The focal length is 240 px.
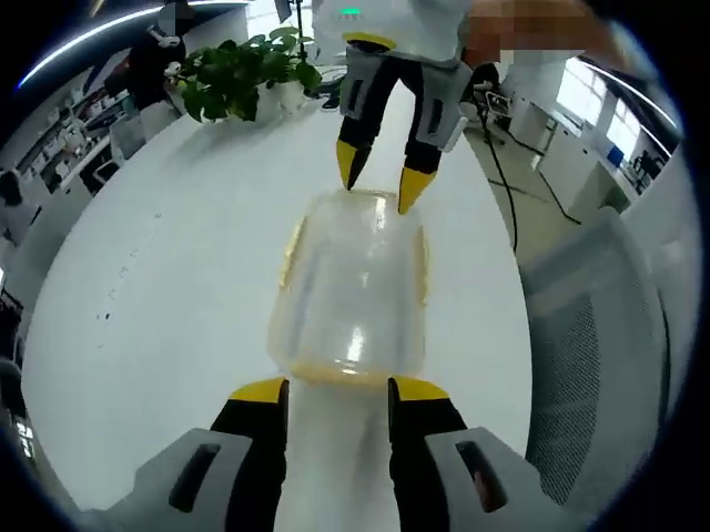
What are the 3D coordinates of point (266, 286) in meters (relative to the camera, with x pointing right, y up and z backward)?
(-0.093, -0.019, -0.253)

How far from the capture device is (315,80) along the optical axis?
0.468 meters

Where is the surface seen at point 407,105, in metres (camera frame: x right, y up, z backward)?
(0.185, 0.522, -0.604)

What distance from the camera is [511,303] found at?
0.785 ft

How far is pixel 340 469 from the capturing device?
15.1 cm

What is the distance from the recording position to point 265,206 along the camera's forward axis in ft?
1.071

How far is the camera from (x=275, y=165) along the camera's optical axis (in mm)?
390

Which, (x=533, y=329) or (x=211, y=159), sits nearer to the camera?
(x=533, y=329)

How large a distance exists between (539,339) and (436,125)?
305 millimetres

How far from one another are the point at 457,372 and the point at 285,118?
2.201 ft

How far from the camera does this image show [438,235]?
29.6 centimetres

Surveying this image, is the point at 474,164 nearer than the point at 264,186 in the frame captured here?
No

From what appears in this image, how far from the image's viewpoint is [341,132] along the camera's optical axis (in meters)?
0.171

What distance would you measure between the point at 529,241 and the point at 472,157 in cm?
147.4

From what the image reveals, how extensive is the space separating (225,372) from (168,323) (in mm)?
110

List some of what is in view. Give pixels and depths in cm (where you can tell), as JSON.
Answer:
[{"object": "potted plant", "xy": [239, 78]}, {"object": "grey mesh chair", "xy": [599, 366]}, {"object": "cable", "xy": [507, 188]}, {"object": "clear plastic container", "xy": [353, 294]}, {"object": "white table", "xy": [166, 277], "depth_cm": 25.9}]

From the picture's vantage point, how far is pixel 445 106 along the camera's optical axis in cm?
11.7

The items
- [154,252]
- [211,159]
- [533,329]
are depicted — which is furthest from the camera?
[211,159]
